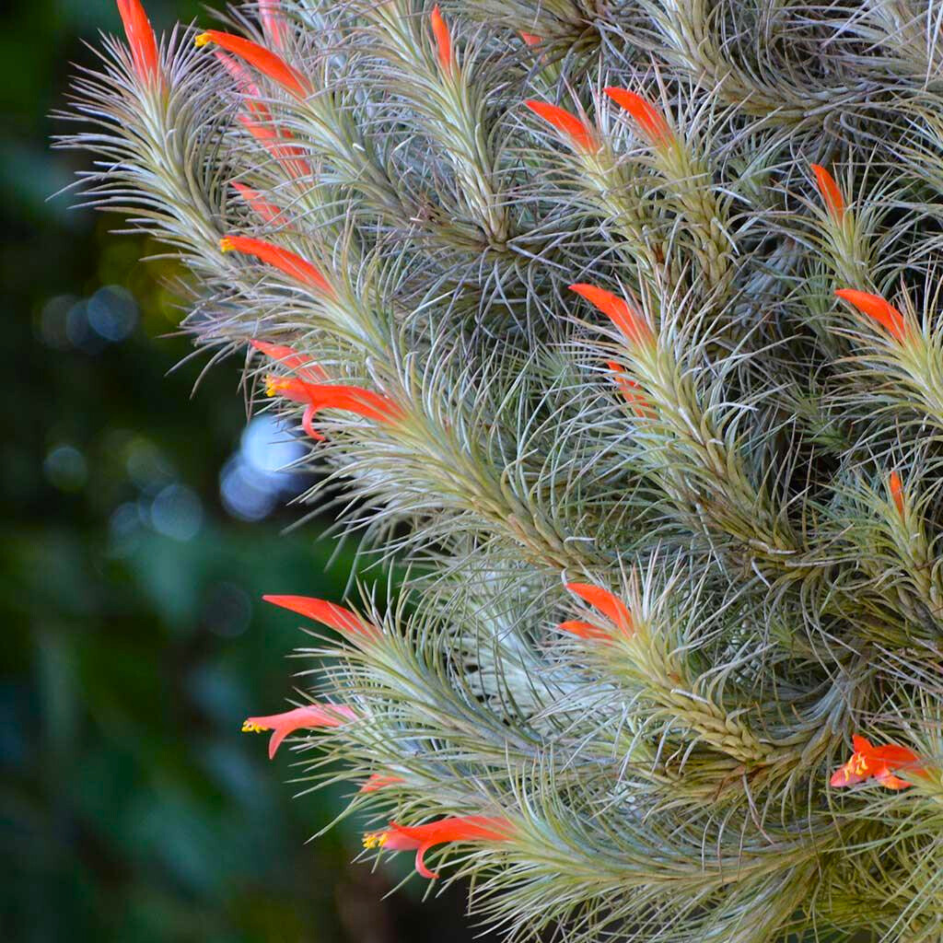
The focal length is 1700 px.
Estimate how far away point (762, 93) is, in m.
0.352
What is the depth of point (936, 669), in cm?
34.7
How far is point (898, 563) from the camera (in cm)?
34.2
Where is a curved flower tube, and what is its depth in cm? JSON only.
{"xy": [439, 836], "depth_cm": 35.5}
